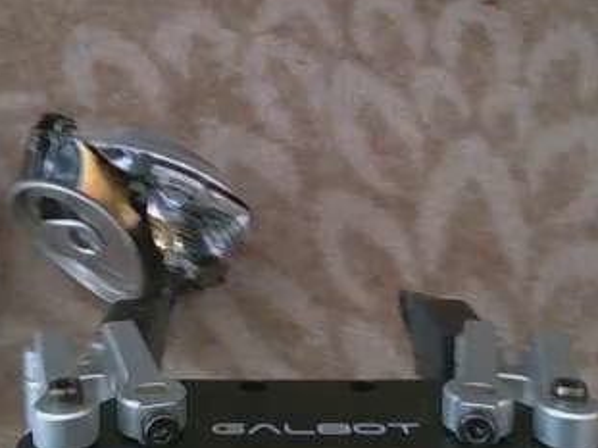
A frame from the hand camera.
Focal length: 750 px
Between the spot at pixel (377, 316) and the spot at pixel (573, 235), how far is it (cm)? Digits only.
9.0
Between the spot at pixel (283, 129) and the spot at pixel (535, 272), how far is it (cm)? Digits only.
11.1
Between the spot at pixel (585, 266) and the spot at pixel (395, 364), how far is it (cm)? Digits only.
8.9
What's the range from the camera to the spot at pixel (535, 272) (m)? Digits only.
0.294
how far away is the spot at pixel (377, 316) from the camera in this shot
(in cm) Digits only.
27.4
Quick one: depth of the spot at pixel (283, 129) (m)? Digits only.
0.305
